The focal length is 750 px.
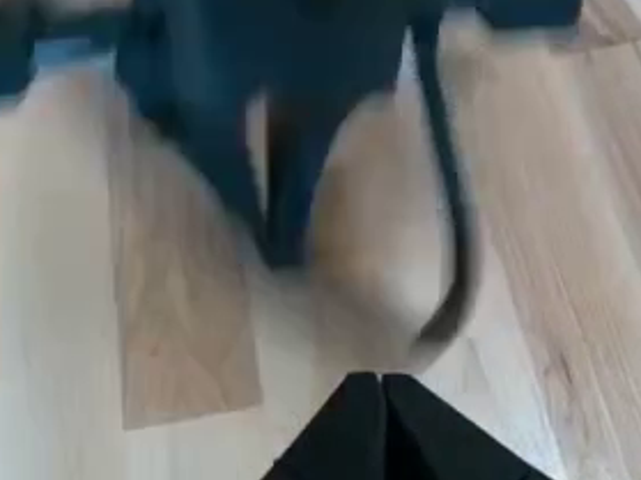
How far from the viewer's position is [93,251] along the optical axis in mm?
270

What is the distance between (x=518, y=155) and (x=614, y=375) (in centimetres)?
8.7

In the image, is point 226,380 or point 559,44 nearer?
point 226,380

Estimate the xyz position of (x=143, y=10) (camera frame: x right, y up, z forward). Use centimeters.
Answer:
(-4.7, 6.1, 20.0)

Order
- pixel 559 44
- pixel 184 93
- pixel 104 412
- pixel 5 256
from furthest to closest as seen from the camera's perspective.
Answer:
pixel 559 44 → pixel 5 256 → pixel 104 412 → pixel 184 93

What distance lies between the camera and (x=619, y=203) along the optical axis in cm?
26.6

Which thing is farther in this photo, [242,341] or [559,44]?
[559,44]

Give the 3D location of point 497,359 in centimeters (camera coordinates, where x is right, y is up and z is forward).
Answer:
(5.7, -3.9, 24.2)

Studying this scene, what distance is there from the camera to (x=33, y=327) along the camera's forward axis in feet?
0.845

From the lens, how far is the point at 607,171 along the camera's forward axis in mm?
272

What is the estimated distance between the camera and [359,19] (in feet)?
0.494

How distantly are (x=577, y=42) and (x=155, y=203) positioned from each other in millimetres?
176

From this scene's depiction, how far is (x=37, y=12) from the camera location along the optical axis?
0.208 m

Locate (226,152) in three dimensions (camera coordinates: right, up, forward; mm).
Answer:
(-26, 24, 207)

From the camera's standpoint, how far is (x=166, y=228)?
0.893ft

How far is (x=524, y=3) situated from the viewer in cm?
20.2

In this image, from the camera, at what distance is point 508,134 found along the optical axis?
11.09 inches

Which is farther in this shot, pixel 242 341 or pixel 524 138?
pixel 524 138

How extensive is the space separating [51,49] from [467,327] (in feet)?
0.496

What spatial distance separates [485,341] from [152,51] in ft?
0.448

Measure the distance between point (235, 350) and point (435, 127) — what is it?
4.31 inches

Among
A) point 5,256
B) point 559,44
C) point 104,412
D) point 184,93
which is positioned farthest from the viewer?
point 559,44

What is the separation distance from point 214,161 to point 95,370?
0.293 feet
